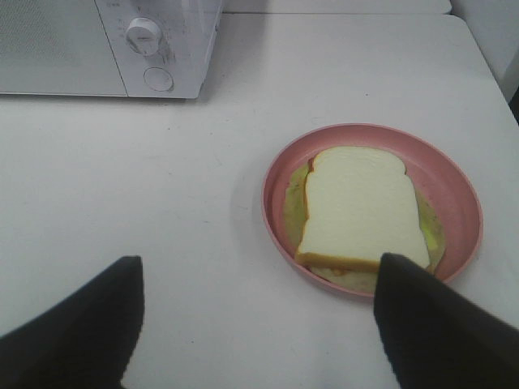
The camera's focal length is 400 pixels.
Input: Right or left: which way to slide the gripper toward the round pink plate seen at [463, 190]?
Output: Right
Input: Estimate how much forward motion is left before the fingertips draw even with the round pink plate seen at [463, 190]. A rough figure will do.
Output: 0.27 meters
